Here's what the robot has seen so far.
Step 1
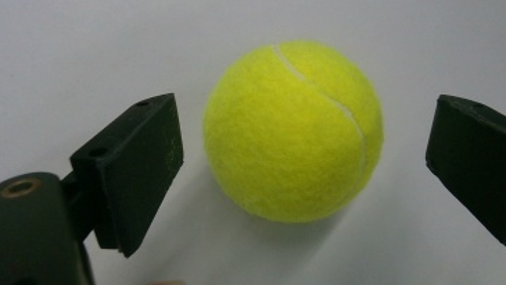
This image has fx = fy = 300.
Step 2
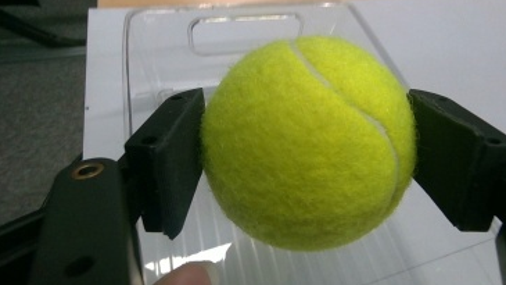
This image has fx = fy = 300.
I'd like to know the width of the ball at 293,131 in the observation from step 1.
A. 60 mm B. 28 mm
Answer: A.
